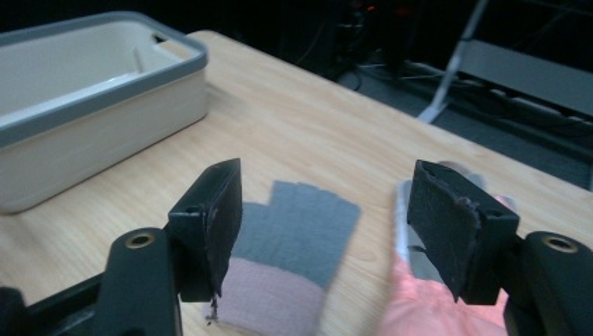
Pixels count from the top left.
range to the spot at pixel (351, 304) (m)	0.24
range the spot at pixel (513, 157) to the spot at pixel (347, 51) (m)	1.05
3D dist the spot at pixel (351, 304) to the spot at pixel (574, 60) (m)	1.61
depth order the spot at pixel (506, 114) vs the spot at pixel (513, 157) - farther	spot at pixel (506, 114)
